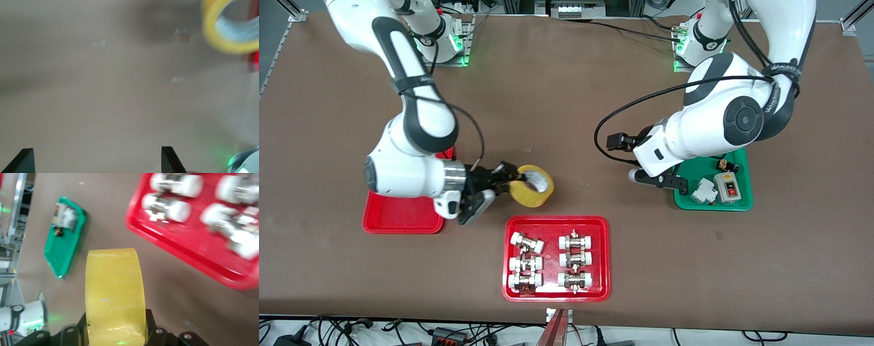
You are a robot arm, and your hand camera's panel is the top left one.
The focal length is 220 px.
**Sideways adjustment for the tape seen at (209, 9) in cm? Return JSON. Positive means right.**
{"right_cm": 16.1}

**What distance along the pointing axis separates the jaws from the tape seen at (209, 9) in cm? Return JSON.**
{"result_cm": 18.2}

